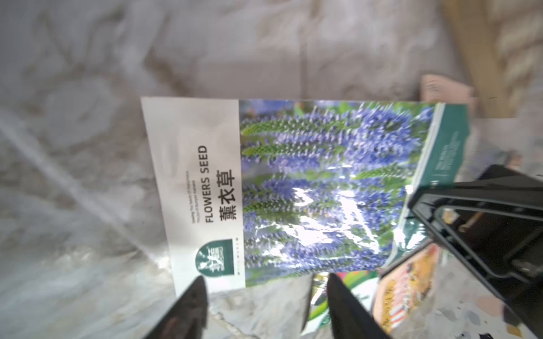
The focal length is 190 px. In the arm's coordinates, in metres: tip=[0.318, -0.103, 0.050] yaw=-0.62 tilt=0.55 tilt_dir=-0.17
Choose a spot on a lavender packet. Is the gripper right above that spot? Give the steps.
Lavender packet: pixel (308, 188)
Where the gripper would land: (245, 251)
Error right in the picture ~ 0.036 m
Error up in the picture ~ 0.037 m
Picture right, in the arm's axes = (cos(yaw), sin(yaw)) = (cos(-0.62), sin(-0.62)) = (0.814, -0.581)
Picture up, in the arm's axes = (-sin(yaw), cos(yaw)) = (0.581, 0.814)
Move = error right * picture right + error up * picture up = 0.036 * (0.814, -0.581) + 0.037 * (0.581, 0.814) = (0.051, 0.009) m
New position = tip + move = (0.318, -0.103) + (0.051, 0.009) = (0.369, -0.094) m
Length of the move = sqrt(0.051**2 + 0.009**2) = 0.052 m
Lined up (within 0.02 m)? 0.052 >= 0.02, so no
